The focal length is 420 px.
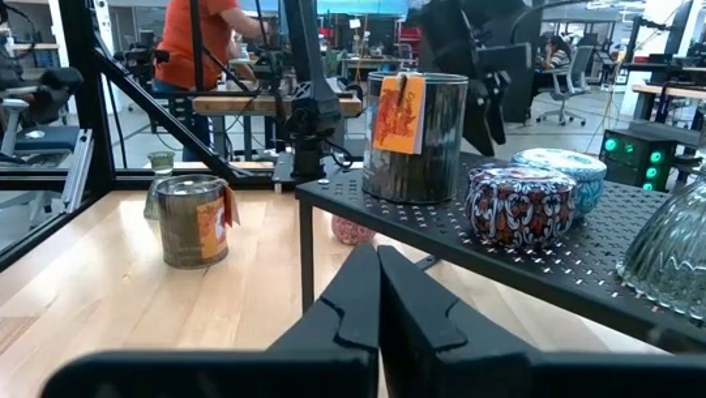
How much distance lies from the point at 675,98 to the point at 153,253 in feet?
13.459

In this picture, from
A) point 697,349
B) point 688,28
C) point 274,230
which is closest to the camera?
point 697,349

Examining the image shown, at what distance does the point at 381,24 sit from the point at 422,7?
12.011 feet

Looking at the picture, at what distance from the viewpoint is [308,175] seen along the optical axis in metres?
0.754

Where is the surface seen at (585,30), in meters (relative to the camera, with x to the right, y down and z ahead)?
(2.319, -1.684, 4.256)

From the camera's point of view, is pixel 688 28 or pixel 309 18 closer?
pixel 309 18

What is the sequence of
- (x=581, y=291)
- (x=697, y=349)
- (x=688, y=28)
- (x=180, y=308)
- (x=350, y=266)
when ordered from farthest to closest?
(x=688, y=28), (x=180, y=308), (x=581, y=291), (x=697, y=349), (x=350, y=266)

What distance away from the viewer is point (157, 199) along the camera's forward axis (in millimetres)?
469

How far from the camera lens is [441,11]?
54.1 centimetres

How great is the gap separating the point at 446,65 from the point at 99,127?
56.9cm

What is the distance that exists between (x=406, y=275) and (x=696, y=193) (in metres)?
0.206

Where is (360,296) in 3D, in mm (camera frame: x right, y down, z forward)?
(1, 17, 76)

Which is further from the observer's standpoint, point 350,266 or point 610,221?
point 610,221

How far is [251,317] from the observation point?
405 millimetres

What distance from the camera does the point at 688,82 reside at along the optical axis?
345.5 cm

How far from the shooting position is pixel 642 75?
3699 millimetres

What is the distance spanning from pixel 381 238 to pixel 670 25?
15.028 ft

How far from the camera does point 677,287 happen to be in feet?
0.663

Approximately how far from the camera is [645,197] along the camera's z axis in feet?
1.141

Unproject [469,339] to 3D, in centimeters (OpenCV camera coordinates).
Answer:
(1.7, 2.0, 6.2)

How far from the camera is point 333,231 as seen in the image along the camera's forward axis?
57.7 cm

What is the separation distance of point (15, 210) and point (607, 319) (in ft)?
2.734

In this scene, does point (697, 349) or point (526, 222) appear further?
point (526, 222)
